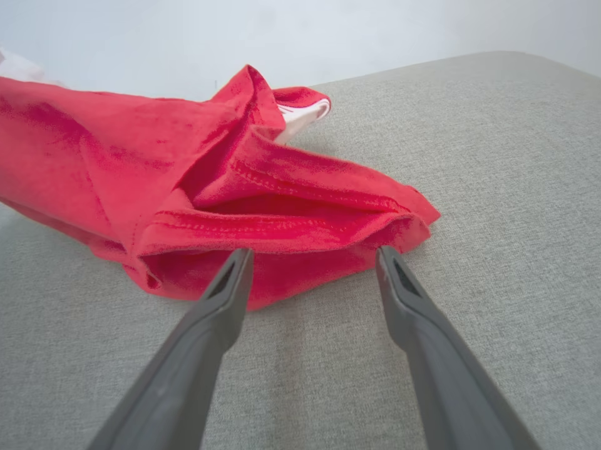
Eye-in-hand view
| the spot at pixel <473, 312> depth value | 5.6 inches |
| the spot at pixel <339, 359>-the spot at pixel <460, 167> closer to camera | the spot at pixel <339, 359> |
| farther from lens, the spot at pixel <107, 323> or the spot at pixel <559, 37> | the spot at pixel <559, 37> |
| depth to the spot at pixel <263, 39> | 22.4 inches |
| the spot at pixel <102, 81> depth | 23.7 inches |
